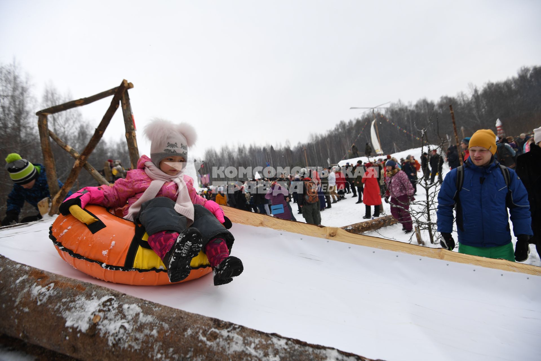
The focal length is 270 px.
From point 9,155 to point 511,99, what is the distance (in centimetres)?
4950

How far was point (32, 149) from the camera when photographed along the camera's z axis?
14703 mm

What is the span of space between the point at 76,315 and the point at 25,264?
85 cm

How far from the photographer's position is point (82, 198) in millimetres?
2127

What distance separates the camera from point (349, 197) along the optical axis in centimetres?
1264

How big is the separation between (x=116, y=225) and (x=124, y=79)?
10.9 feet

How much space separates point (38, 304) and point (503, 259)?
3.23m

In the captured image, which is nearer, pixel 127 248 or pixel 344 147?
pixel 127 248

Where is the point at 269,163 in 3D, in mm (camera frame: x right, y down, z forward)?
(-162, -2807, 45188)

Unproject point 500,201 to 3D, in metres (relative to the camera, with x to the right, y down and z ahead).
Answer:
(1.89, 0.17, 2.25)

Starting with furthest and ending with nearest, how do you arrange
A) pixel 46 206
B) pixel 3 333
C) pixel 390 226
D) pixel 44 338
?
pixel 390 226, pixel 46 206, pixel 3 333, pixel 44 338

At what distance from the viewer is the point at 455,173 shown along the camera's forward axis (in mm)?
2438

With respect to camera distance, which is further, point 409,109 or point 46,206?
point 409,109

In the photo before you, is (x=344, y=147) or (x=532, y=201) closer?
(x=532, y=201)

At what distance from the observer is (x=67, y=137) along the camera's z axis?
2353cm

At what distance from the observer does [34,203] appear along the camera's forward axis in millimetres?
3977

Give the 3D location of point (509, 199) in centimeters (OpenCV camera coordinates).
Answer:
(200, 16, 230)

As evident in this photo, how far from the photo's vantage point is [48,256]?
7.38 feet

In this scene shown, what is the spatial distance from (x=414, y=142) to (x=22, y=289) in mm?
44223

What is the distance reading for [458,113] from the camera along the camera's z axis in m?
41.1

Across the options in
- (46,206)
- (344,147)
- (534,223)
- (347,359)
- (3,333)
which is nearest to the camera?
(347,359)

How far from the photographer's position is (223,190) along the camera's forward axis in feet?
34.7

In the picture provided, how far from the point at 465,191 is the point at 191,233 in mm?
2275
